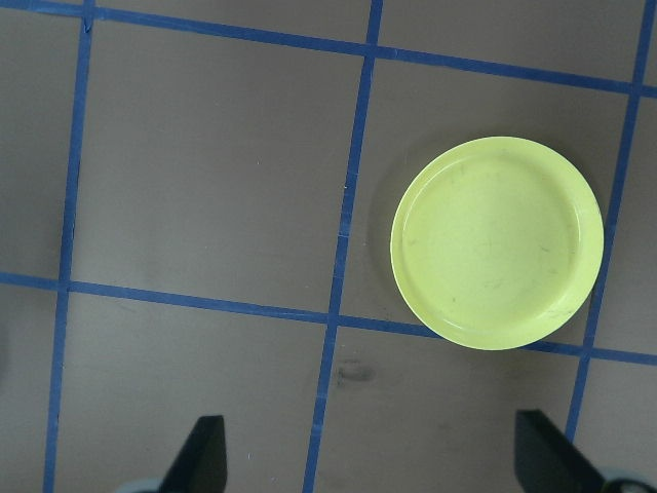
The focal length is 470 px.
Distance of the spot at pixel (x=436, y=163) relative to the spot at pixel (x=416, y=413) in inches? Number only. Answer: 9.1
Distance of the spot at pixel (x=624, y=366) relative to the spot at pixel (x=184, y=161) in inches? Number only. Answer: 17.6
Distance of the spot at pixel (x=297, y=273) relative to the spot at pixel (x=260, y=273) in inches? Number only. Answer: 1.3
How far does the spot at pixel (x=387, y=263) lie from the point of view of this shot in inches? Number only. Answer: 16.9
